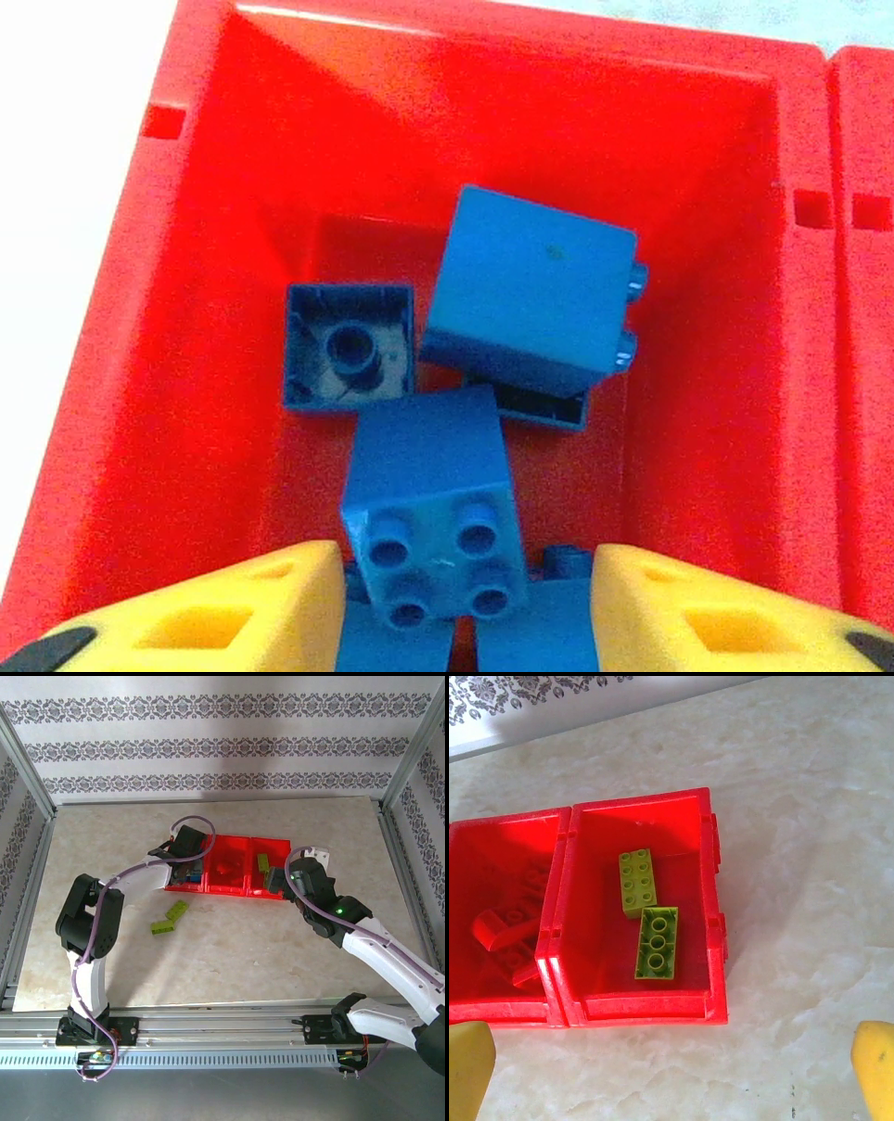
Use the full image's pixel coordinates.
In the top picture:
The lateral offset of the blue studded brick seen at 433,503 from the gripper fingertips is 6 mm to the left.
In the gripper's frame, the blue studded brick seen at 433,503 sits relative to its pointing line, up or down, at 3 mm up.
